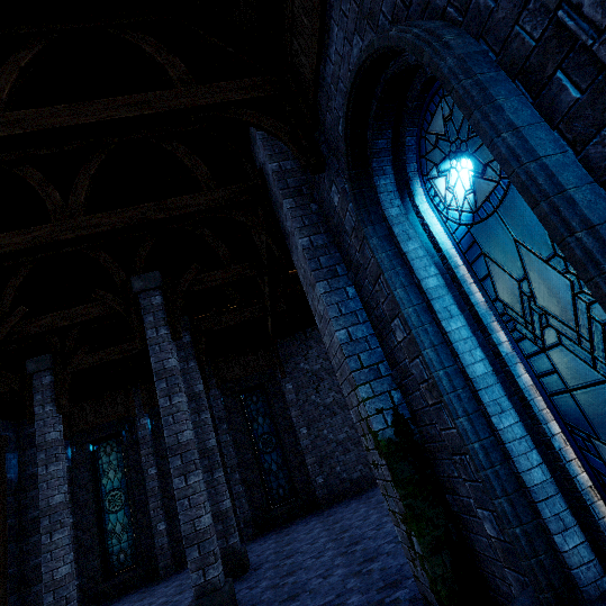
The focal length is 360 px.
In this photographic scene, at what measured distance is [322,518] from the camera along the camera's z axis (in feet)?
40.3

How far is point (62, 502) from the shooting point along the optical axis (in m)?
9.82

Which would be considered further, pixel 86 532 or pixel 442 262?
pixel 86 532

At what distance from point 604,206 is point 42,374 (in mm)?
13202

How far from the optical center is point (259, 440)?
608 inches

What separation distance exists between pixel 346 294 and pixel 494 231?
2540mm

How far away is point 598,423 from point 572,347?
527mm

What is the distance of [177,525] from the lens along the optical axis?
13.9 meters

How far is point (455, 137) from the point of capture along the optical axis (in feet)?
9.40

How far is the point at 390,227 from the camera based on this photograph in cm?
343

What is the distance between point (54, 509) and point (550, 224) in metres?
12.3

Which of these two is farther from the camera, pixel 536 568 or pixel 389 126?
pixel 389 126

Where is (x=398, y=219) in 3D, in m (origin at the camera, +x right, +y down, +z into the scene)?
(0.94, -0.81, 3.43)

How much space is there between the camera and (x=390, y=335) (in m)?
4.36

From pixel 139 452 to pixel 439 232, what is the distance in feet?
50.4

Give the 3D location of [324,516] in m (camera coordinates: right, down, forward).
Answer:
(0.78, 7.30, 12.51)

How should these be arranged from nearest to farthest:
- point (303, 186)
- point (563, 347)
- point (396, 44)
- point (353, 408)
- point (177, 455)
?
point (396, 44)
point (563, 347)
point (353, 408)
point (303, 186)
point (177, 455)

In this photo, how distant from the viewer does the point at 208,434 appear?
10552 millimetres

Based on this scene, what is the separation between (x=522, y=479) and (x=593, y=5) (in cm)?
280

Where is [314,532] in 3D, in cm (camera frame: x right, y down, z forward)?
(37, 673, 1077)

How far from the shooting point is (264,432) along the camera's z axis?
15577 mm

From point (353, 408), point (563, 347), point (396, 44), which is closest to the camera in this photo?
point (396, 44)

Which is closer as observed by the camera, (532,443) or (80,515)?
(532,443)
